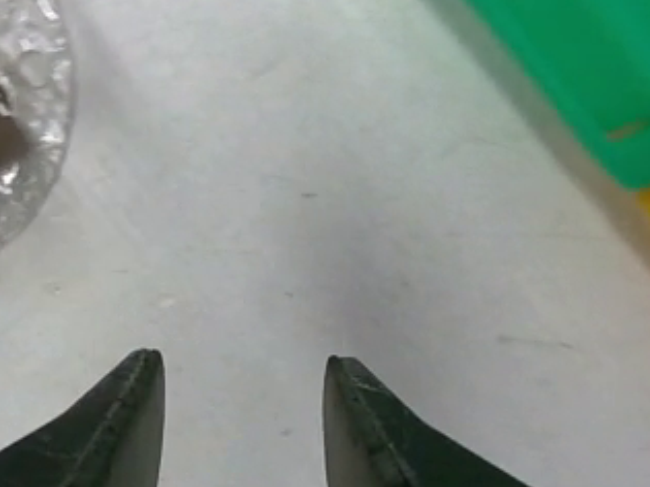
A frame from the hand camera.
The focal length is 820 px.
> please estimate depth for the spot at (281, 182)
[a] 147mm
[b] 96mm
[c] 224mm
c
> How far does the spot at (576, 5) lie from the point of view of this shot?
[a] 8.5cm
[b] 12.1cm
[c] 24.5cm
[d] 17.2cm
d
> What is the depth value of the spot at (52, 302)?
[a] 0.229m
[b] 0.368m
a
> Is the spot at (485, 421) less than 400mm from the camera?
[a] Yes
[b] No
a
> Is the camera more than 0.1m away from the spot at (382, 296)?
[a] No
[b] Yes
b
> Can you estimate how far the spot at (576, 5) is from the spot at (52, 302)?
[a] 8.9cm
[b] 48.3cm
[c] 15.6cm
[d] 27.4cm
c
